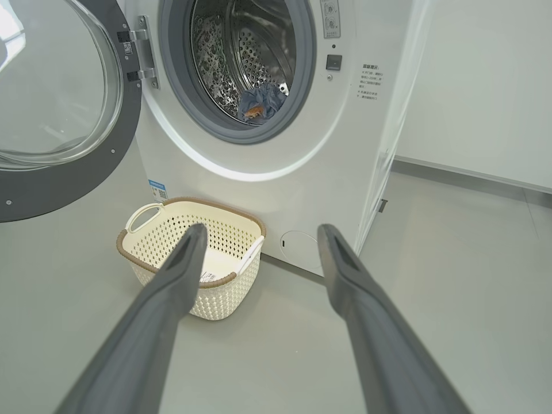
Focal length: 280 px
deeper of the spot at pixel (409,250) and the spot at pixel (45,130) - The spot at pixel (409,250).
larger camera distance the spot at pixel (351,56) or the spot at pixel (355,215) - The spot at pixel (355,215).
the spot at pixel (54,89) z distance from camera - 415 mm.
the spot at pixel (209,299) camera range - 494 mm.
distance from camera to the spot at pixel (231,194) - 623 mm.
